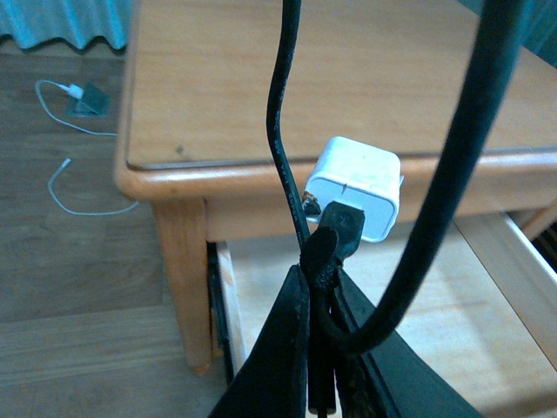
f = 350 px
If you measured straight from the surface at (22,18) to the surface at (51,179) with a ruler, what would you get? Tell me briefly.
approx 0.696 meters
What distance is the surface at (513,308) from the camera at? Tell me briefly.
Somewhere near 0.425 meters.
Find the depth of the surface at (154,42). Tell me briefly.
The surface at (154,42) sits about 0.323 meters away.
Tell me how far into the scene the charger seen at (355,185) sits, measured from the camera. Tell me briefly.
About 0.121 meters.
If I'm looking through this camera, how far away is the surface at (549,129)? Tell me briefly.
That's 0.321 meters.
